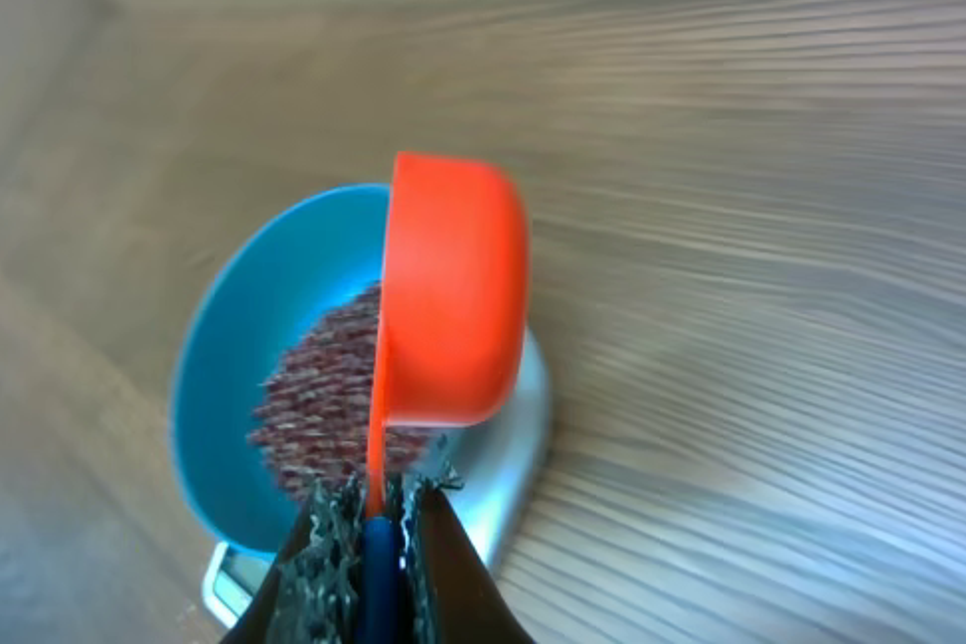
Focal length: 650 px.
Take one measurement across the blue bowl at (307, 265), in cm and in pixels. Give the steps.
True span ≈ 15.8 cm
Edges: (207, 525), (322, 194)
Span in pixels = √((322 − 207)² + (525 − 194)²) = 350 px
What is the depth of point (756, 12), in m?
0.351
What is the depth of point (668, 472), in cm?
27.8
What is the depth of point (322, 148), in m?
0.505
